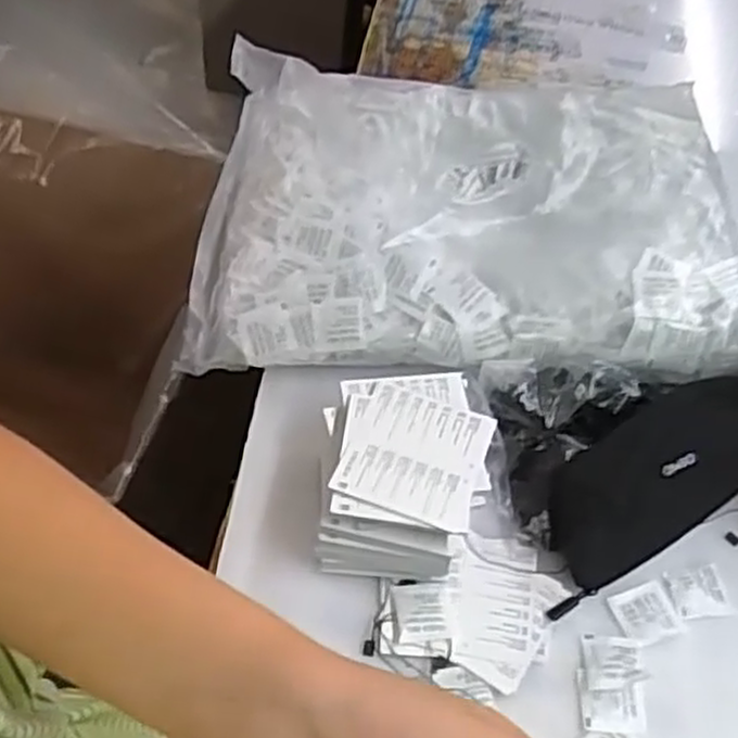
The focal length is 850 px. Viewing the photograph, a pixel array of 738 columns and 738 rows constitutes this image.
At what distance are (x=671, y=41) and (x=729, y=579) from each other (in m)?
0.795

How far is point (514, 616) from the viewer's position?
579 mm

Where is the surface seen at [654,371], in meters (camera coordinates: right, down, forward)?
(0.231, 0.003, 0.693)

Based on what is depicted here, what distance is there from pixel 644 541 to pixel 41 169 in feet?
2.719

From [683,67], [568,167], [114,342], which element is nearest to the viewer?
[568,167]

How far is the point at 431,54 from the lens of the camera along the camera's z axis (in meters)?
1.027

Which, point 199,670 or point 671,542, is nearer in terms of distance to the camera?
point 199,670

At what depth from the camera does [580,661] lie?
0.566 m

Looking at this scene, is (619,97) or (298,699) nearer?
(298,699)

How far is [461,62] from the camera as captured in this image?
103.2cm

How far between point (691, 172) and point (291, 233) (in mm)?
383

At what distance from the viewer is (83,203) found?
1.123 metres

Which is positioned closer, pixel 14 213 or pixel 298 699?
pixel 298 699

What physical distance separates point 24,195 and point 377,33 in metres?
0.507

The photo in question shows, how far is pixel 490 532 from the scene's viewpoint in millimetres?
616

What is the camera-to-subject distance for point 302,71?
0.837m

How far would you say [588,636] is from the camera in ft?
1.893

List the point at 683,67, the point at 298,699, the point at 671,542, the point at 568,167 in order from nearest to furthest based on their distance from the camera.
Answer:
the point at 298,699
the point at 671,542
the point at 568,167
the point at 683,67

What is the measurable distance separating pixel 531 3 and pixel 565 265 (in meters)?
0.582

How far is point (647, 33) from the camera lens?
1.126 m

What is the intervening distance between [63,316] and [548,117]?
76.4cm

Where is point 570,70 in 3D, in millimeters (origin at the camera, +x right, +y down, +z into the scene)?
(244, -361, 1055)

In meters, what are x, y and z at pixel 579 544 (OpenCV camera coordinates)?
(0.151, 0.126, 0.607)
